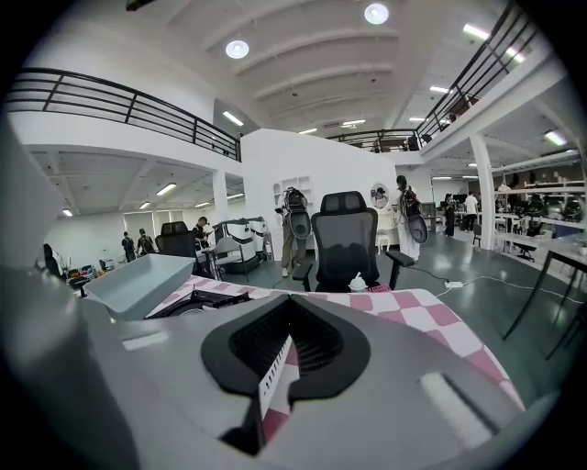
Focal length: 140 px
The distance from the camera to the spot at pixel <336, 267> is 106cm.
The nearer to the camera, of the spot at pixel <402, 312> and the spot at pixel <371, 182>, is the spot at pixel <402, 312>.
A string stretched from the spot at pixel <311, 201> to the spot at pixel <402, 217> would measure 195cm.
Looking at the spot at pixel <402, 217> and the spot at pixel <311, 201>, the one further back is the spot at pixel <311, 201>.
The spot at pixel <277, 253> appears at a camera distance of 329cm.
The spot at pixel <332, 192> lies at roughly 310cm from the camera.
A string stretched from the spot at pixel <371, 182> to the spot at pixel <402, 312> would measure 331cm.
